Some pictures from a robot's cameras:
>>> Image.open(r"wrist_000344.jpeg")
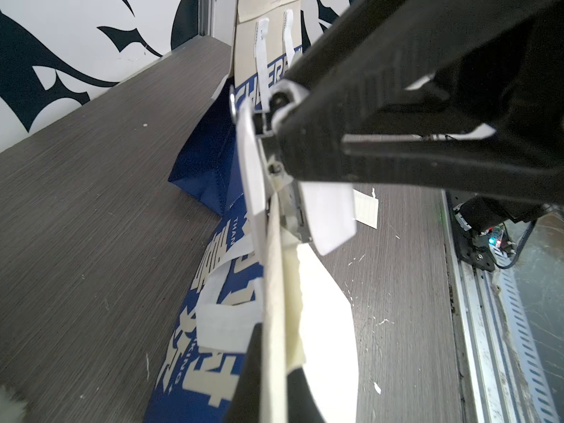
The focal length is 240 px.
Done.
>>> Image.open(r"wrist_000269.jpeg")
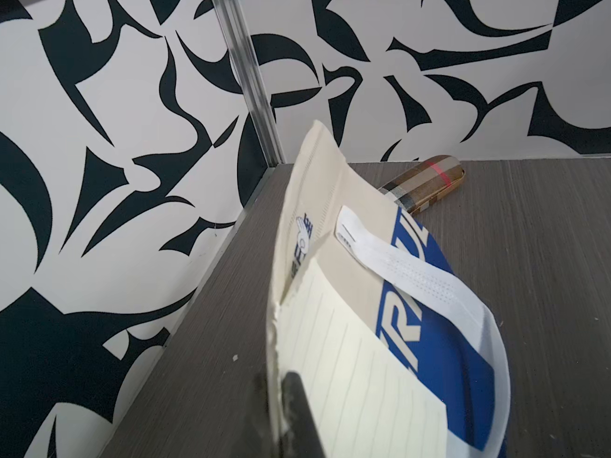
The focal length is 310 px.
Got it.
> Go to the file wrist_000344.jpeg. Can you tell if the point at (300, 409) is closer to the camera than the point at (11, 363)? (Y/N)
Y.
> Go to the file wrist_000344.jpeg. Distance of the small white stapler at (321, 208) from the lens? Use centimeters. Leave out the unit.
8.0
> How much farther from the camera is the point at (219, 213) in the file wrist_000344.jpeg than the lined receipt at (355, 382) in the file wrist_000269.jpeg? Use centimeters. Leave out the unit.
21.7
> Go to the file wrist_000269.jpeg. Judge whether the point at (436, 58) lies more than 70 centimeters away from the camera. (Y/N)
N.
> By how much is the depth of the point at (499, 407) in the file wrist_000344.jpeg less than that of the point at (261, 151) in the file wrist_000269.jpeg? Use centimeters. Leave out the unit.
32.8
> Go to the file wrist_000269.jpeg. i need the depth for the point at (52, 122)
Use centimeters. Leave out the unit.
28.8
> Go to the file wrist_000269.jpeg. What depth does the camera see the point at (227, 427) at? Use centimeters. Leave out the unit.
33.4
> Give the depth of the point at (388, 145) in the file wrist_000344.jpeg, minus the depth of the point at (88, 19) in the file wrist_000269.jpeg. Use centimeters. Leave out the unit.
-24.6
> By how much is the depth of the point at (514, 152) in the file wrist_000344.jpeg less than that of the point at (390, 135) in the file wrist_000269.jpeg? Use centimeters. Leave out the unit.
55.7
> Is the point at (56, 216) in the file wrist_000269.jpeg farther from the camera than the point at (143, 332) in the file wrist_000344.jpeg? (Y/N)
Y.
